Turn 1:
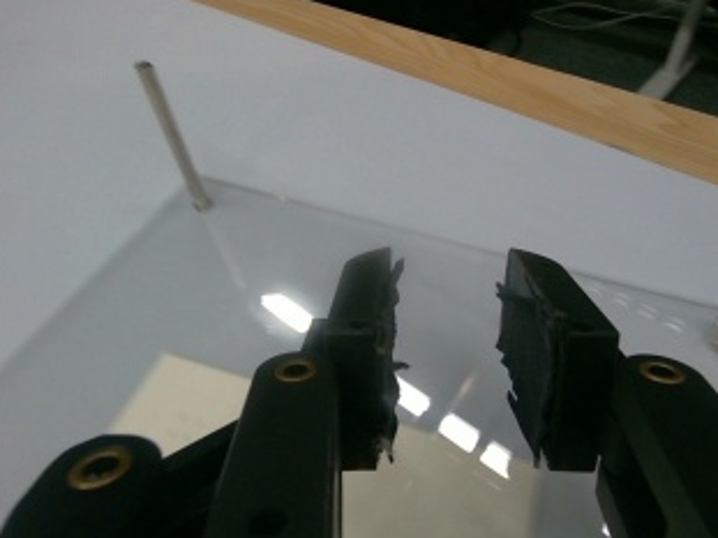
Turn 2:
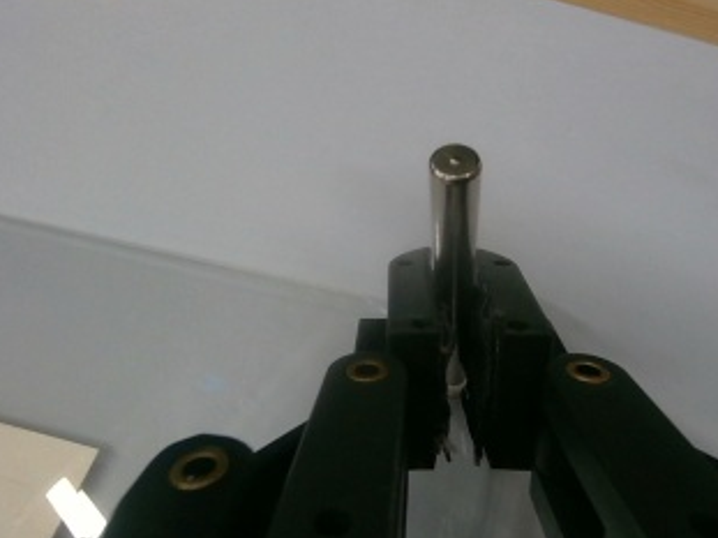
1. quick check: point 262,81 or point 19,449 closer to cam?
Point 19,449.
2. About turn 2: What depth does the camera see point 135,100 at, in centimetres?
Roughly 20.5 cm.
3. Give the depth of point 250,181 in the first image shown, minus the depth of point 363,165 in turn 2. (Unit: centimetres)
9.0 cm.
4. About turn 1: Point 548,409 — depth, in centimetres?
Roughly 7.4 cm.
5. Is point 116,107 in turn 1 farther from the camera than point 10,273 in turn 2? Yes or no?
Yes.
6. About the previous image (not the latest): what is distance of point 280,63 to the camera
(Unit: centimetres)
Roughly 33.0 cm.
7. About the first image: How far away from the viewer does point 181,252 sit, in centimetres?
Roughly 22.4 cm.
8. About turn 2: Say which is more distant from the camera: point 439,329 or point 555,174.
Point 555,174.
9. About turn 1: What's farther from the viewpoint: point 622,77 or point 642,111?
Point 622,77.
